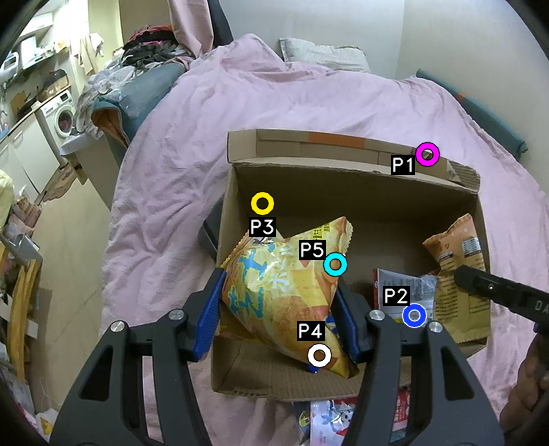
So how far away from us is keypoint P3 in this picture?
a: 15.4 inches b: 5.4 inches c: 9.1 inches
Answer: c
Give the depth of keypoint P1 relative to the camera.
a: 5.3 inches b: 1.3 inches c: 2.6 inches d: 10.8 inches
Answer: d
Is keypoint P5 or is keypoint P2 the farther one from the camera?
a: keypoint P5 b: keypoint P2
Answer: b
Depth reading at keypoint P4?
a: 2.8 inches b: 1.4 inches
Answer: a
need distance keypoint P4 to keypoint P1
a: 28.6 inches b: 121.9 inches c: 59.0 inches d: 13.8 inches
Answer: d
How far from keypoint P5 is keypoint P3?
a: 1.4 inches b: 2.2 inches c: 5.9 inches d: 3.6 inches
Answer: c
